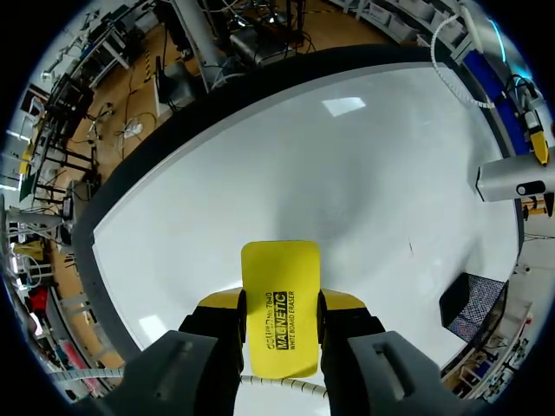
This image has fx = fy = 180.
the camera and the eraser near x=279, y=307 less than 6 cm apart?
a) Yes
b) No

b)

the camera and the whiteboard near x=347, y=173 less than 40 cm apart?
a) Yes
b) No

a)

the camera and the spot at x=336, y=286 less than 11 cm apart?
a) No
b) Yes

a)

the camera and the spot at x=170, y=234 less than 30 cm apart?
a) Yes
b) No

a)

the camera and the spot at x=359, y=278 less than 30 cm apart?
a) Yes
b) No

a)

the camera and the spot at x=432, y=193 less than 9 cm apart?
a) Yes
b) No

b)

